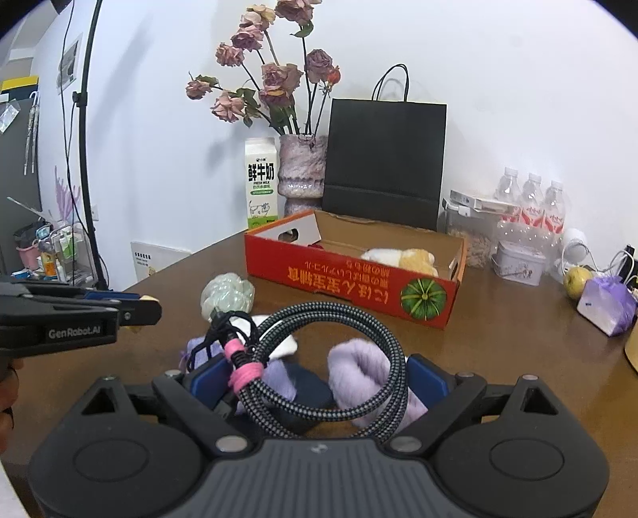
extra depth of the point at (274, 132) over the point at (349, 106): 19 cm
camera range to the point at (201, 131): 80 cm
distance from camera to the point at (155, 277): 47 cm
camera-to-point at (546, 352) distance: 31 cm
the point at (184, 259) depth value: 55 cm
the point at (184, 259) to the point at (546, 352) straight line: 64 cm
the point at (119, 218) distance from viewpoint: 113 cm
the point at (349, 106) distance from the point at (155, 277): 51 cm
